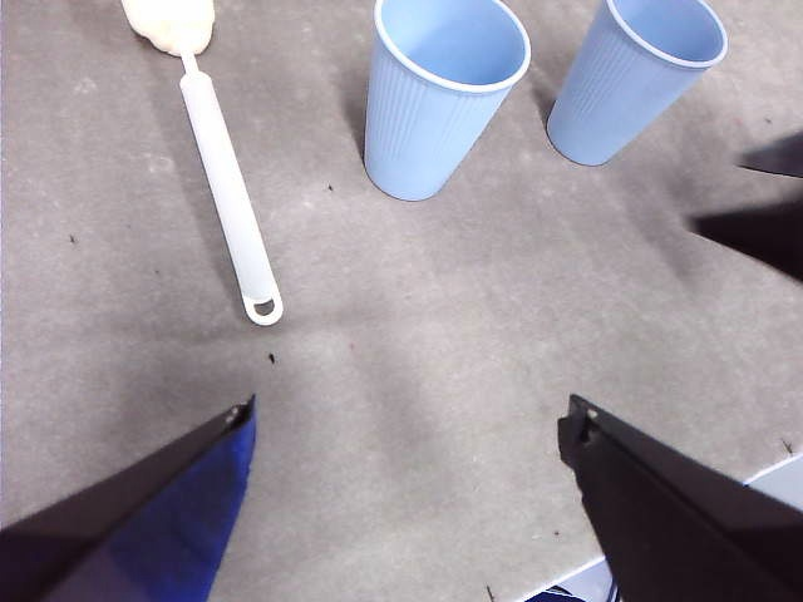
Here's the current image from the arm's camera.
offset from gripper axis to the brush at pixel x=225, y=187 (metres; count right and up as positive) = (-0.10, 0.02)
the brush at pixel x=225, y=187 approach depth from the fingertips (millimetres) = 205
